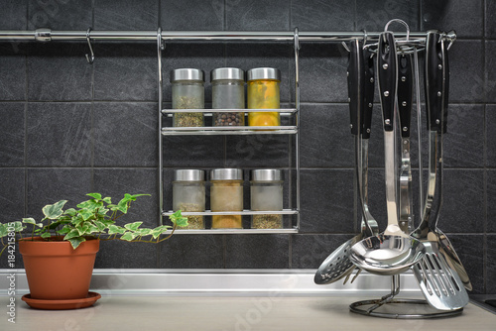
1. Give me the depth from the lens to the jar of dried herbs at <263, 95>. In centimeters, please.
123.2
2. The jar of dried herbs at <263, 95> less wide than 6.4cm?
yes
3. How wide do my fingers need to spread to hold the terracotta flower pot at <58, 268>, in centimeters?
9.1
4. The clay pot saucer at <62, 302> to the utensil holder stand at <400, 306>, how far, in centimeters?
46.0
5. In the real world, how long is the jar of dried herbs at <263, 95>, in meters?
0.084
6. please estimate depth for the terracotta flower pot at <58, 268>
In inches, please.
43.8
